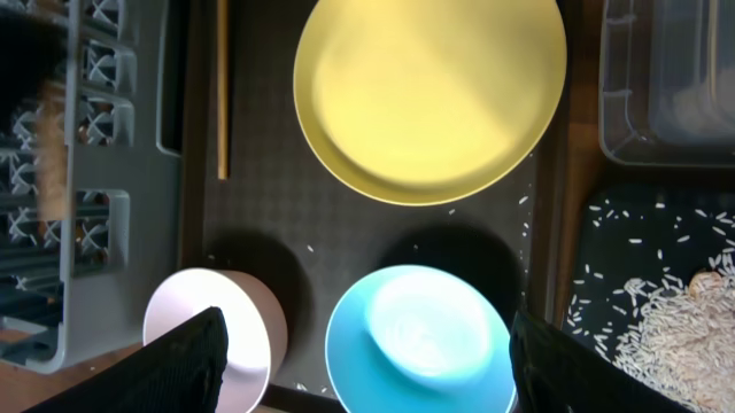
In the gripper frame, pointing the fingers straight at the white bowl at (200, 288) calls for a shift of 0.14 m left and 0.12 m down.
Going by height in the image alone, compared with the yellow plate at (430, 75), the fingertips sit lower.
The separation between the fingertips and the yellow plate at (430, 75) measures 0.22 m.
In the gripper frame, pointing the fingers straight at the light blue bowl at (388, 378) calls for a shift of 0.02 m right and 0.16 m down.
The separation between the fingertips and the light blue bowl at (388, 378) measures 0.20 m.
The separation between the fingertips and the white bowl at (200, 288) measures 0.25 m.
